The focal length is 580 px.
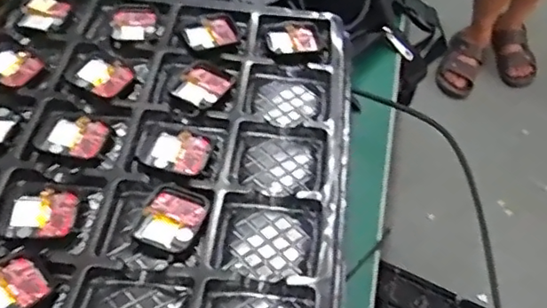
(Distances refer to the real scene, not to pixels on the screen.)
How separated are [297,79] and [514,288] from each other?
1.064 m

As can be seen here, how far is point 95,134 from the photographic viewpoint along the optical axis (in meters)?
0.389

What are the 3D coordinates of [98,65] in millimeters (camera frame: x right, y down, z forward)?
(-129, -65, 430)

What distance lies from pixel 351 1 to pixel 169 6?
18.8 centimetres

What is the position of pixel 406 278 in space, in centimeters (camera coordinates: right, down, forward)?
(24.3, 22.8, 107.7)

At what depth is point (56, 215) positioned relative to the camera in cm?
35.0

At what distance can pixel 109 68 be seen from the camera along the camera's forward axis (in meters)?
0.429

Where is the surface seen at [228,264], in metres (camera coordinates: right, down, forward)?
(-0.026, 0.064, 0.343)

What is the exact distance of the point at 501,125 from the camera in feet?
4.945

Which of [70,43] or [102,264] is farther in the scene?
[70,43]

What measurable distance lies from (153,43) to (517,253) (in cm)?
113.6

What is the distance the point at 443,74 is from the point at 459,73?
0.146 feet

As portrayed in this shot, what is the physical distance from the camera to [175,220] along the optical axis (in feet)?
1.154

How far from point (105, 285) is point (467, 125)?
128.8 cm

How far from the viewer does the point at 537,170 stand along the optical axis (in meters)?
1.420

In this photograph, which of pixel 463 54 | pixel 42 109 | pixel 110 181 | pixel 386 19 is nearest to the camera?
pixel 110 181

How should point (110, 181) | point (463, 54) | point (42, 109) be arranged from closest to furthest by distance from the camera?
point (110, 181) → point (42, 109) → point (463, 54)

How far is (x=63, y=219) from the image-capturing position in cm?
34.8

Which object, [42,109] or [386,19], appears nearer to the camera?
[42,109]

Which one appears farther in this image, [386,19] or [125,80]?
[386,19]

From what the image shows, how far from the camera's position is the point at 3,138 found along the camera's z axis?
1.261ft

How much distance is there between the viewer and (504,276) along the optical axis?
51.59 inches

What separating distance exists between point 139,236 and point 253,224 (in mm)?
68
